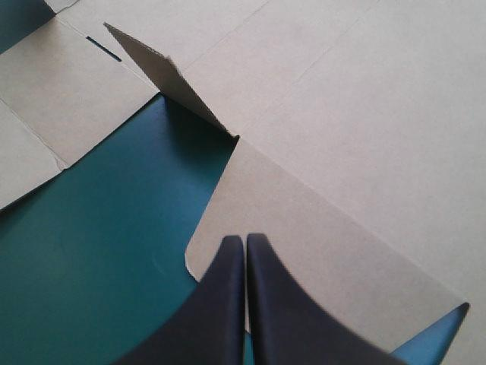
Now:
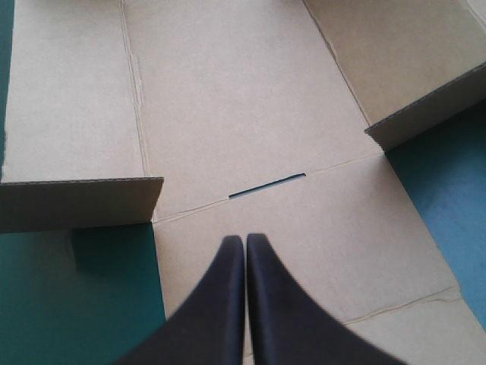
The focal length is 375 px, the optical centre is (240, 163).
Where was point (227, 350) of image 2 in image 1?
on the gripper
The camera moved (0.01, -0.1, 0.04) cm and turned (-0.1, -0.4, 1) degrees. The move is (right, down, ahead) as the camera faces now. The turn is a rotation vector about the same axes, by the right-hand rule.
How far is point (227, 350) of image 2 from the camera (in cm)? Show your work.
Match in image 1: it moves with the camera, so can't triangulate
Depth by eye ≈ 6.1 cm
